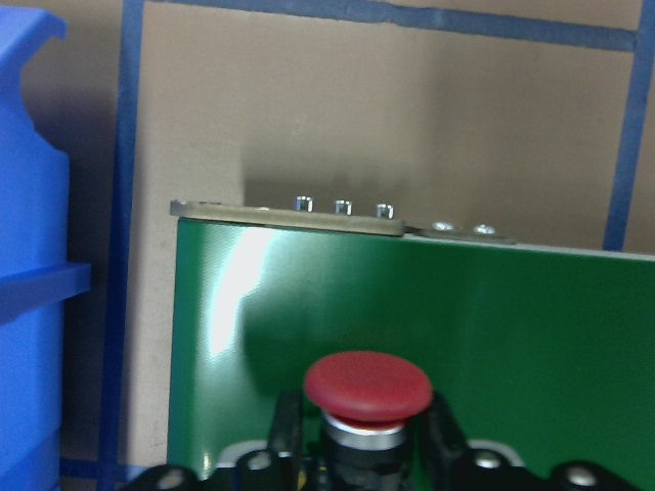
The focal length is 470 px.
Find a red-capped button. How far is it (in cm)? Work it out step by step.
Location: (364, 388)
Endpoints: (304, 388), (431, 388)
Span in pixels = 431 − 304 = 127 px
Real span ≈ 3.8 cm
Depth = focal length × real span ÷ span in pixels = 470 × 3.8 ÷ 127 = 14.1 cm
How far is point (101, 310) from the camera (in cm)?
23.7
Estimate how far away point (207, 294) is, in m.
0.17
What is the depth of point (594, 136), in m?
0.23
